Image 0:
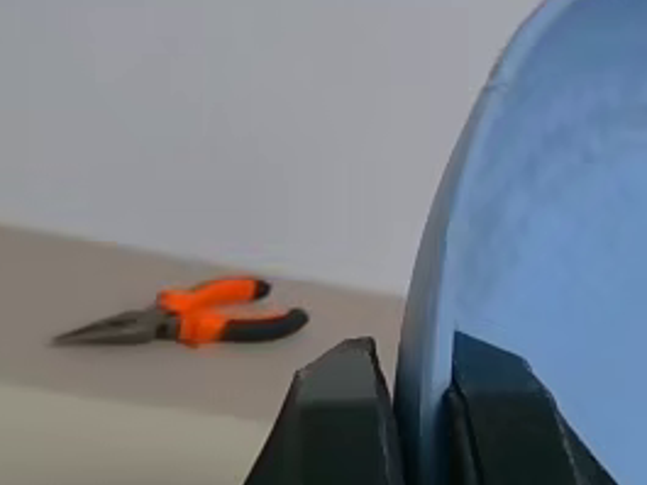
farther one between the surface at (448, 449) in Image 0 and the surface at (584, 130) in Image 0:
The surface at (584, 130) in Image 0.
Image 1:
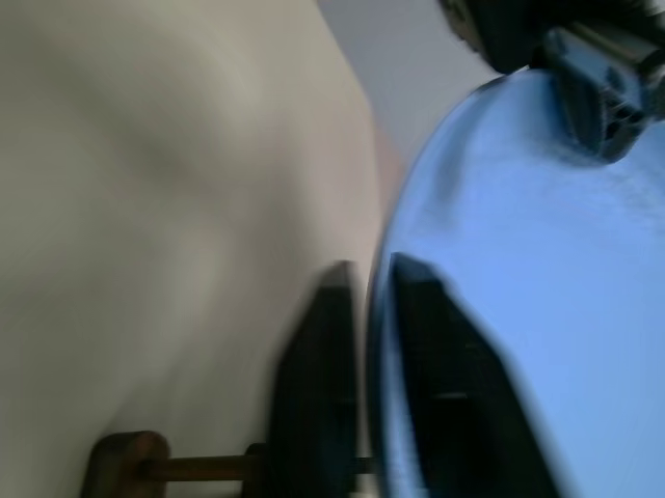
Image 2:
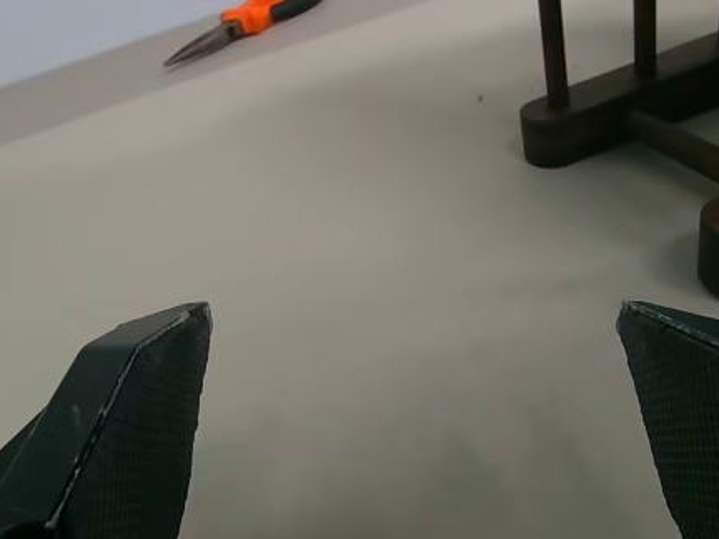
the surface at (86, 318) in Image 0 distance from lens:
21.1 inches.
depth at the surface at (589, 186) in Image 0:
5.9 inches.
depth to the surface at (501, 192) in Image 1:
5.1 inches.
